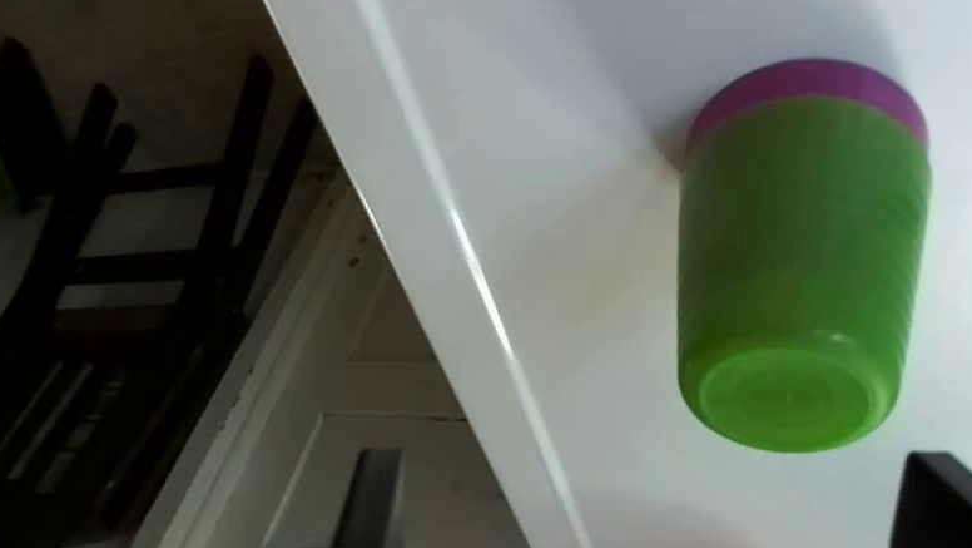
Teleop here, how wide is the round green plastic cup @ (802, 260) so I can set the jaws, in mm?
65
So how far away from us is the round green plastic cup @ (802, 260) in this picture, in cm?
23.4
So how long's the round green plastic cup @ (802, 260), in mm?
116
